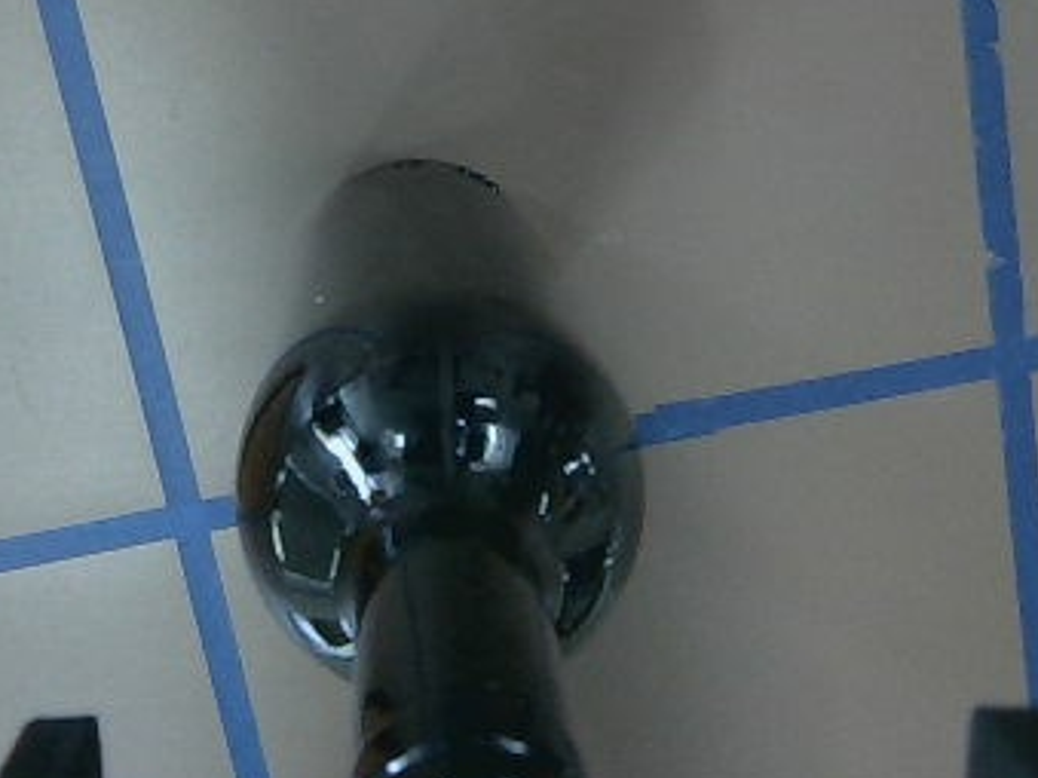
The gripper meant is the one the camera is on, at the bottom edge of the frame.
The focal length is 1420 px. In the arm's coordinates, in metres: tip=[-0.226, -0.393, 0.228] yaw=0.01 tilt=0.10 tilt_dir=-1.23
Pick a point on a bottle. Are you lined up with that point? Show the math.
Bottle: at (439, 470)
Spot straight below the gripper: (520, 717)
Offset right in the picture ≈ -0.007 m
Offset up in the picture ≈ 0.008 m
Picture right, in the arm's axes = (cos(yaw), sin(yaw)) = (cos(0.01), sin(0.01)) = (1.000, 0.010)
Picture up, in the arm's axes = (-sin(yaw), cos(yaw)) = (-0.010, 1.000)
Move = offset right × picture right + offset up × picture up = -0.007 × (1.000, 0.010) + 0.008 × (-0.010, 1.000) = (-0.007, 0.008) m
New position = tip + move = (-0.226, -0.393) + (-0.007, 0.008) = (-0.233, -0.385) m
Distance to move = √((-0.007)² + 0.008²) = 0.011 m
Lined up (within 0.02 m)? 0.011 < 0.02, so yes
